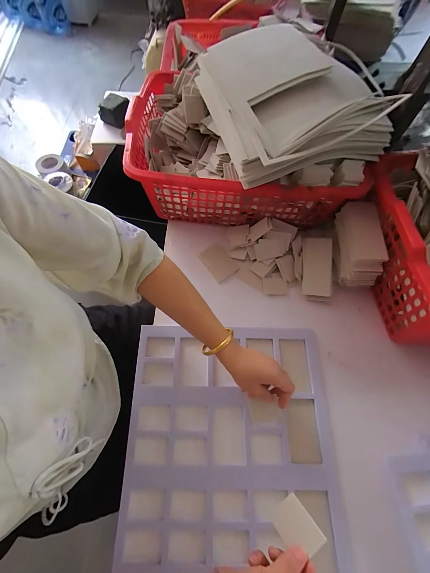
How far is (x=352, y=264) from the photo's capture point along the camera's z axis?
48.6cm

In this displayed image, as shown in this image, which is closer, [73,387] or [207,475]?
[73,387]

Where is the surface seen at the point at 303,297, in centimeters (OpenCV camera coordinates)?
(19.1, 2.7, 54.8)

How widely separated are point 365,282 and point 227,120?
0.41 metres

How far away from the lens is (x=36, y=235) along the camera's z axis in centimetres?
23.8

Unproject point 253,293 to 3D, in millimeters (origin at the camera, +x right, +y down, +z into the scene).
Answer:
(83, 18, 548)

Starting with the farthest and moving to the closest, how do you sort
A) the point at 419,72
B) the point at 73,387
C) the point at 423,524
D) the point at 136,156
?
the point at 136,156 > the point at 419,72 > the point at 423,524 > the point at 73,387

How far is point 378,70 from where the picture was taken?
0.81 m

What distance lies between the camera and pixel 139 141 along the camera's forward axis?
0.54 m

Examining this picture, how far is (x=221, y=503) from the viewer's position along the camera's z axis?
37.3 cm

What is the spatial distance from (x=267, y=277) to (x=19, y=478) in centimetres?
49.6

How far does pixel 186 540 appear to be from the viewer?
1.152 ft

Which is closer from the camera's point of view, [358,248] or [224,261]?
[358,248]

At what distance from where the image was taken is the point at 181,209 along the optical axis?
0.56 metres

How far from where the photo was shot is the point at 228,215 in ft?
1.87

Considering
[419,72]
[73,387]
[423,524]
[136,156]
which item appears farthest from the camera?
[136,156]

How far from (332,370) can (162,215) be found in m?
0.50

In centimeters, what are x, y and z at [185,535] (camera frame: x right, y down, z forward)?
(-4.6, 38.0, 35.4)

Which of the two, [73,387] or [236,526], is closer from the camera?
[73,387]

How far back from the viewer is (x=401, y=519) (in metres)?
0.36

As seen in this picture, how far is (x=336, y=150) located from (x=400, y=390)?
0.43 metres

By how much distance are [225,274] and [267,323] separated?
0.14 meters

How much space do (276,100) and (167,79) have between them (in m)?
0.35
